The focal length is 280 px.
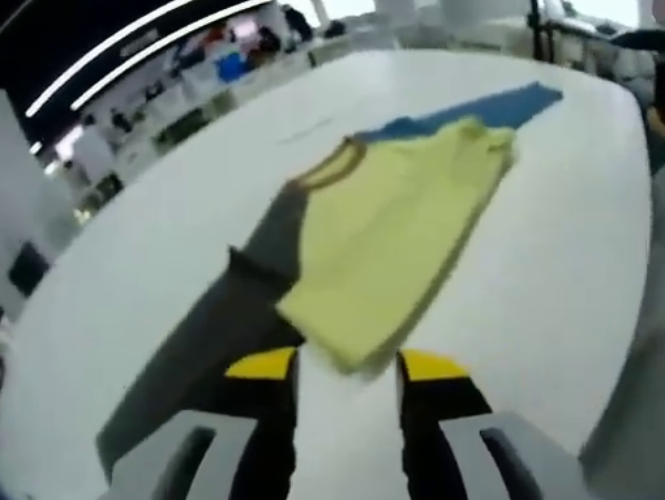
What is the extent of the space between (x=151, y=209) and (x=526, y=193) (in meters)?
0.677

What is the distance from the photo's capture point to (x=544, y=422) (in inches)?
4.39

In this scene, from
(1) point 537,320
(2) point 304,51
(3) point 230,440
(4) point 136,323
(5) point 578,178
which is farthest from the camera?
(2) point 304,51

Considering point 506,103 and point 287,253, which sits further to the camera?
point 506,103

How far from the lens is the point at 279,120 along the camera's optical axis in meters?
0.615

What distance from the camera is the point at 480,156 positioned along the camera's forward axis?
0.893 feet

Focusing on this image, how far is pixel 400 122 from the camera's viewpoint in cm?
39.4

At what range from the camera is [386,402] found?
0.536 feet

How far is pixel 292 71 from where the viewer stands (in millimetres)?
2095

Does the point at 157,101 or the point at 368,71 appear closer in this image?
the point at 368,71

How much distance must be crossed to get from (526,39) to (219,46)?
5682mm

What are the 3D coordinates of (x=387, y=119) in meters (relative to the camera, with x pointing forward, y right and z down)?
(0.442, 0.096, -0.228)

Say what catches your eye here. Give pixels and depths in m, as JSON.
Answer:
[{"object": "grey sleeve", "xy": [204, 334], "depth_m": 0.248}, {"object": "blue sleeve", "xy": [490, 110], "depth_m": 0.369}, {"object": "white table", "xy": [569, 269], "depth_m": 0.169}]

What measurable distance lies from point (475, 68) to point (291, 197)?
620 millimetres

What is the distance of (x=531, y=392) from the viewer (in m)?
0.129

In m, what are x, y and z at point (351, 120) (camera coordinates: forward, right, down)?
(0.482, 0.034, -0.242)

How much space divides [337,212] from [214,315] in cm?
17.3

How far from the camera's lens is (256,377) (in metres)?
0.084
